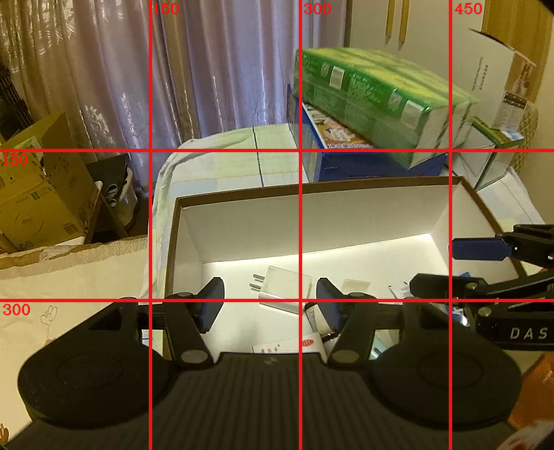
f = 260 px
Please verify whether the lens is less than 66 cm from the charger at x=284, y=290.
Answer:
Yes
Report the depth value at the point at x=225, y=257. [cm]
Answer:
Approx. 31.3 cm
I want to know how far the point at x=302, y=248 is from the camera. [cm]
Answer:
Approx. 31.8 cm
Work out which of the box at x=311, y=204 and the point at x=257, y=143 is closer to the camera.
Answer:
The box at x=311, y=204
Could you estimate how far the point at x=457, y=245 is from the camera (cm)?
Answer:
Approx. 17.8 cm
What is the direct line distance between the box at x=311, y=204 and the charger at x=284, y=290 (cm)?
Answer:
Approx. 9.6 cm
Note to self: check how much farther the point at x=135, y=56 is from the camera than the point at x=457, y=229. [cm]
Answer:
Approx. 65.9 cm
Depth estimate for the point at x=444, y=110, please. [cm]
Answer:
Approx. 25.6 cm
